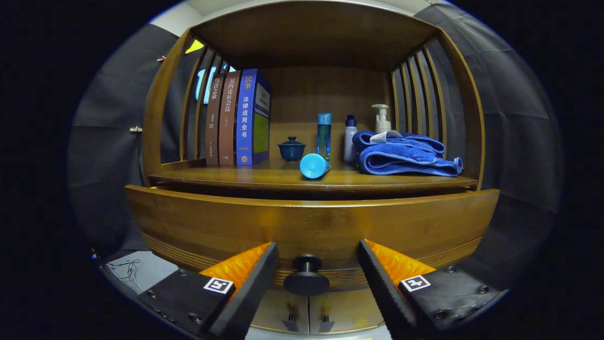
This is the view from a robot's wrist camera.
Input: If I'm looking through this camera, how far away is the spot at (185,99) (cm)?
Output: about 28.0 cm
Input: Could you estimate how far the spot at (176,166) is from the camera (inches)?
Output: about 10.8 in
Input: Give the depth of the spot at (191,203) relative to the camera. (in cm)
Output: about 14.0 cm
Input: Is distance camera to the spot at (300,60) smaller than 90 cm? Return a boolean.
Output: true
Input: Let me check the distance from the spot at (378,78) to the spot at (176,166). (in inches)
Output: about 25.4 in
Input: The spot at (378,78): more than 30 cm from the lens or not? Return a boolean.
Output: true
